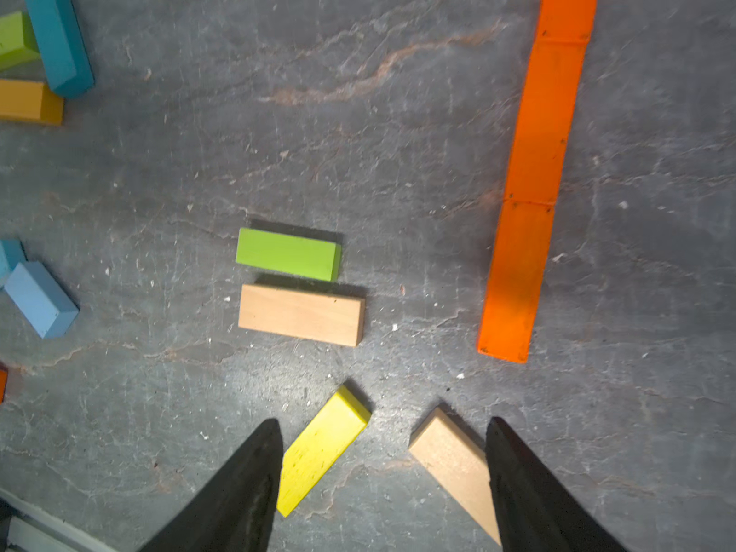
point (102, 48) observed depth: 0.279 m
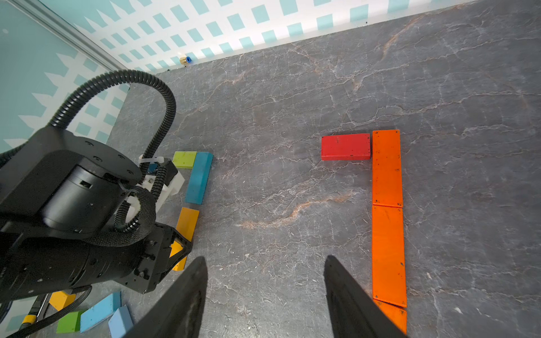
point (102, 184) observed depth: 0.147 m
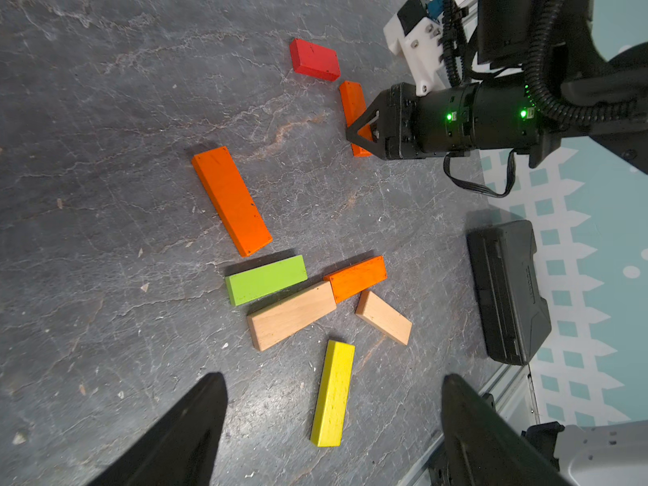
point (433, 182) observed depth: 0.467 m
